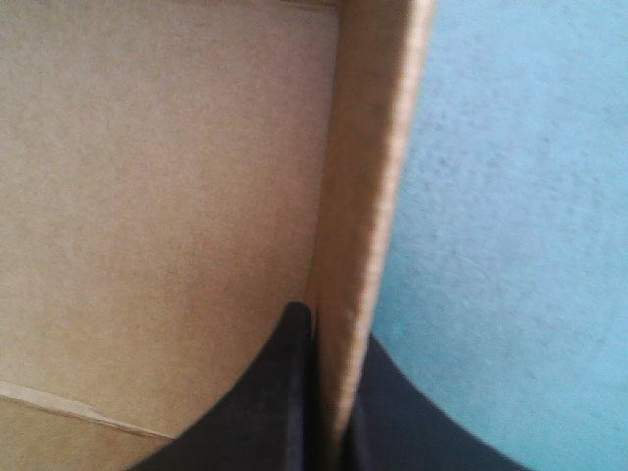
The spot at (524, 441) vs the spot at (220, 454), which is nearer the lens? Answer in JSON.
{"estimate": "spot at (220, 454)"}
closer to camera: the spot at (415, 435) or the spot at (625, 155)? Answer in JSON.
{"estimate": "spot at (415, 435)"}
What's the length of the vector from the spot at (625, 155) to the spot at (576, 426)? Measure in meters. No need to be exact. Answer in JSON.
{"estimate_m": 0.13}
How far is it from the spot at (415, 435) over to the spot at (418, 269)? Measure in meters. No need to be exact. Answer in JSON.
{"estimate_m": 0.18}
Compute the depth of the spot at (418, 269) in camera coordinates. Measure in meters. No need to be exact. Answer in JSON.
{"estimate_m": 0.24}
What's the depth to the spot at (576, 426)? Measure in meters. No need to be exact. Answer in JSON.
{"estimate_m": 0.24}
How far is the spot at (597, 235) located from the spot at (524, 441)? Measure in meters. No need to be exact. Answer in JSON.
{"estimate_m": 0.11}
